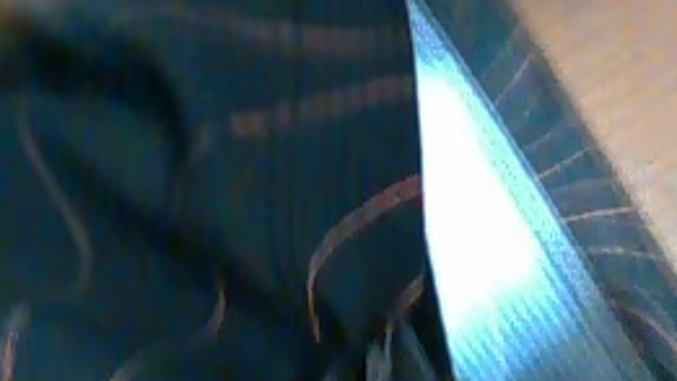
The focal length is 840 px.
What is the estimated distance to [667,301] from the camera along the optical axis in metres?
0.176

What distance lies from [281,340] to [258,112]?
1.89 inches

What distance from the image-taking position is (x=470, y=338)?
0.588 feet

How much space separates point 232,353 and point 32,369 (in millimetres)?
43

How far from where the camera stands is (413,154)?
0.170 metres

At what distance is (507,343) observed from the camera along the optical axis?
0.179 meters

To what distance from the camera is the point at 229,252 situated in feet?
0.568

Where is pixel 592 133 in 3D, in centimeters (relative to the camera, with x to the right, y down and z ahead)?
(5.1, -1.2, 16.8)

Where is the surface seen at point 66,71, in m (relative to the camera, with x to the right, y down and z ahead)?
(-0.054, -0.024, 0.167)

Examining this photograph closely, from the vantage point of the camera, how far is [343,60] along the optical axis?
0.165 meters

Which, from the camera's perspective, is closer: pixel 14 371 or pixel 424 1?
pixel 424 1

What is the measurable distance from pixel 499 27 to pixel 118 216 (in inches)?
3.35

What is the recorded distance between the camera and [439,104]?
0.549 feet

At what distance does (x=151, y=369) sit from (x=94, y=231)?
0.104 feet

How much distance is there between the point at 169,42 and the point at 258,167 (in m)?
0.030

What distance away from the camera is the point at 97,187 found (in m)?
0.171

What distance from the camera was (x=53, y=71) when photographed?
16.7 cm

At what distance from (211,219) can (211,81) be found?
28mm

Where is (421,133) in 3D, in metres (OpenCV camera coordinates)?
(0.017, -0.012, 0.169)
